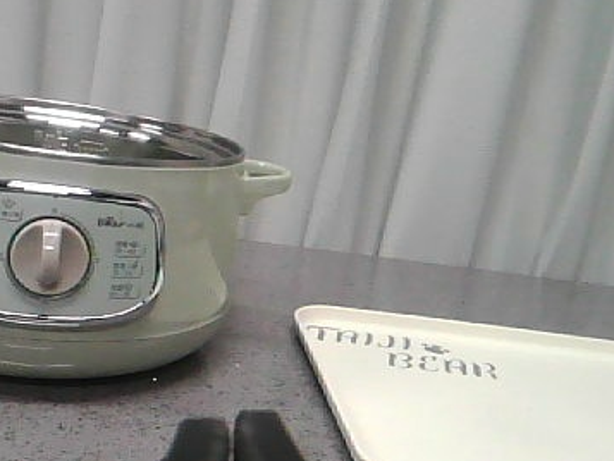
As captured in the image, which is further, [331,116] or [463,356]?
[331,116]

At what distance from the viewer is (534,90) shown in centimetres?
93.8

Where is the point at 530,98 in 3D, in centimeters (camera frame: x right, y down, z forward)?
(23.4, -13.9, 93.8)

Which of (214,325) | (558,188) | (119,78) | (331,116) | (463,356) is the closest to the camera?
(214,325)

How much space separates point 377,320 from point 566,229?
38.0cm

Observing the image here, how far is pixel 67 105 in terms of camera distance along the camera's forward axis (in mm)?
633

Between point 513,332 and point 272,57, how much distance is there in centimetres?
37.4

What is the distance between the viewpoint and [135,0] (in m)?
0.82

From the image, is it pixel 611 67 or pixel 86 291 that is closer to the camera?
pixel 86 291

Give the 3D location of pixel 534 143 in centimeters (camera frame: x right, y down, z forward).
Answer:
(24.1, -9.3, 95.0)

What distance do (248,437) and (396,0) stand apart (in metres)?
0.82

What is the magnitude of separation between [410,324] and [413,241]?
27.2cm

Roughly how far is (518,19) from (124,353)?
60.2 cm

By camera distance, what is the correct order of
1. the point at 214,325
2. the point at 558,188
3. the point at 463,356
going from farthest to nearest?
1. the point at 558,188
2. the point at 463,356
3. the point at 214,325

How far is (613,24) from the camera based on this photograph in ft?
3.01

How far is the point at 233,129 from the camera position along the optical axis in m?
0.86

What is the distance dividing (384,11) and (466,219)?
23.9 centimetres

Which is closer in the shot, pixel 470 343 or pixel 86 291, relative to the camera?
pixel 86 291

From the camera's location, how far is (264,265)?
80.4 cm

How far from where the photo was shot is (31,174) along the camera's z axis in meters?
0.41

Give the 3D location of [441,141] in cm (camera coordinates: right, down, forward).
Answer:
(13.8, -9.2, 91.1)

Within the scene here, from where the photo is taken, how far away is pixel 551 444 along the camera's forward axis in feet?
1.66

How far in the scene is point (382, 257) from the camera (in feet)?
3.07
